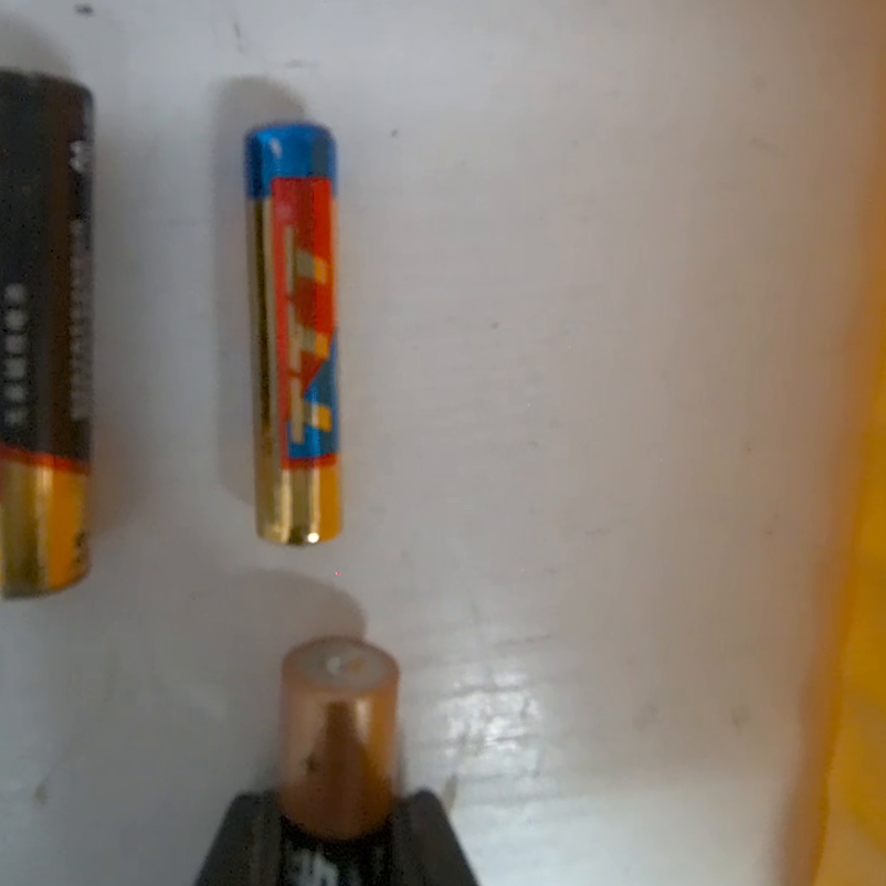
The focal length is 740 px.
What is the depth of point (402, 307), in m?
0.087
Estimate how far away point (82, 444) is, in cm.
7.7
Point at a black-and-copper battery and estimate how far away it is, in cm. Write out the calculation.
Location: (13, 117)
Endpoints: (18, 72), (21, 595)
Span in pixels = √((21 - 18)² + (595 - 72)²) = 523 px
Real span ≈ 4.7 cm
Depth = focal length · real span / span in pixels = 740 · 4.7 / 523 = 6.7 cm
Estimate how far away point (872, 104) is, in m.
0.088
